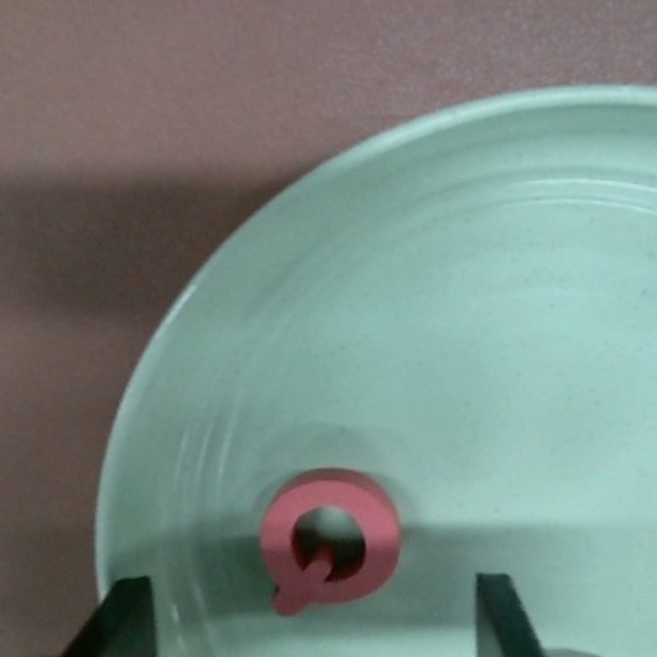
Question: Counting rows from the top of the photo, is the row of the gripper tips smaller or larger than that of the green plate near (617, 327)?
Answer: larger

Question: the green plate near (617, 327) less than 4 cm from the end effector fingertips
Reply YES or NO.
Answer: NO

